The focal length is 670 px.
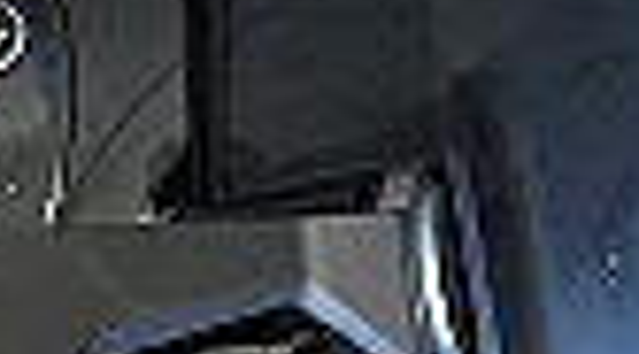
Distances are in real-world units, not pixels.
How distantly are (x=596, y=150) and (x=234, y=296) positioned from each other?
25.8 cm

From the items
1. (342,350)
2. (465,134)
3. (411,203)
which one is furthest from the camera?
(465,134)

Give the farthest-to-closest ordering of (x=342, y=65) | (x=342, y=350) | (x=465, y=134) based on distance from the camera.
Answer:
(x=342, y=65) > (x=465, y=134) > (x=342, y=350)

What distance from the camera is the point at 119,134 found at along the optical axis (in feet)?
1.692

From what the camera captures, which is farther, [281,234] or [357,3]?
[357,3]

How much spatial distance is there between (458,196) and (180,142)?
8.61 inches

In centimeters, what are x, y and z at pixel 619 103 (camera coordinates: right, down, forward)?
(17.0, -4.1, 37.7)

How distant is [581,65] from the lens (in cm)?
38.9

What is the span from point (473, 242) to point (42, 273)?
0.265 metres

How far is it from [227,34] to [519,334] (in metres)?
0.317

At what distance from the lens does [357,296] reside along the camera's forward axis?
0.274 m

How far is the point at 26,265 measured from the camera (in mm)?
136

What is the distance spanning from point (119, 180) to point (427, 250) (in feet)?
0.905

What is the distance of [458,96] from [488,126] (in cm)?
2.8

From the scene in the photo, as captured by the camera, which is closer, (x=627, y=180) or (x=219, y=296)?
(x=219, y=296)

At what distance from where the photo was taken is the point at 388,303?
0.295 m

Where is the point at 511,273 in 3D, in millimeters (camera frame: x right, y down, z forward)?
(111, 55, 384)

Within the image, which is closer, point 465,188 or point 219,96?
point 465,188

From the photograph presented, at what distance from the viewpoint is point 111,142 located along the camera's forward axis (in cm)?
51.7

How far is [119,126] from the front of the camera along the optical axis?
1.696ft

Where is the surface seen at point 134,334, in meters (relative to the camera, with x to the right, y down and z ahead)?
(-0.045, 0.038, 0.164)

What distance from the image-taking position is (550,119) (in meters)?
0.391

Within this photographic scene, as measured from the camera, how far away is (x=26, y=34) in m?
0.567
